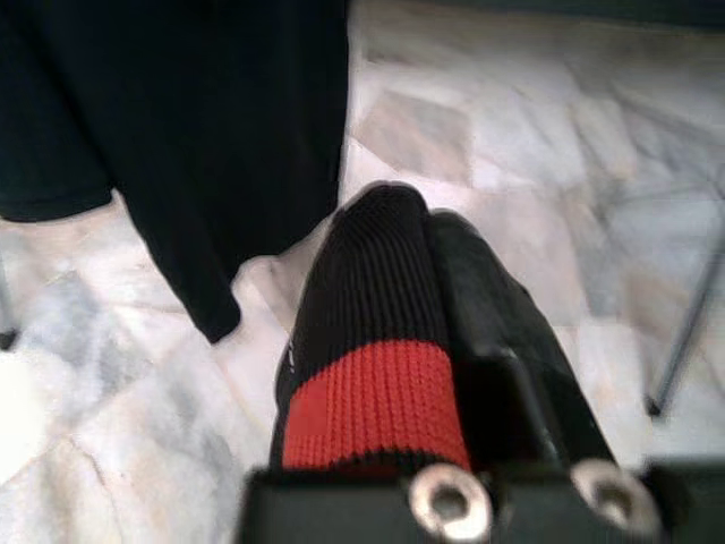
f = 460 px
**Question:** In this picture, how far from the camera is pixel (x=27, y=526)?
Options: 157 centimetres | 100 centimetres | 247 centimetres | 63 centimetres
**Answer:** 63 centimetres

**Question:** Give me the depth of pixel (x=182, y=519).
Options: 139 centimetres | 303 centimetres | 64 centimetres
**Answer:** 64 centimetres

**Question:** What's the range from the camera to pixel (x=644, y=355)?
Options: 81 centimetres | 41 centimetres | 157 centimetres | 308 centimetres
**Answer:** 81 centimetres

**Question:** What's the difference between how far pixel (x=403, y=150) is and how far pixel (x=586, y=334) is from the camera?
Options: 35 centimetres | 23 centimetres
**Answer:** 23 centimetres

**Question:** So how far away from us is pixel (x=95, y=321) in this picture?
Options: 80 centimetres | 39 centimetres
**Answer:** 80 centimetres

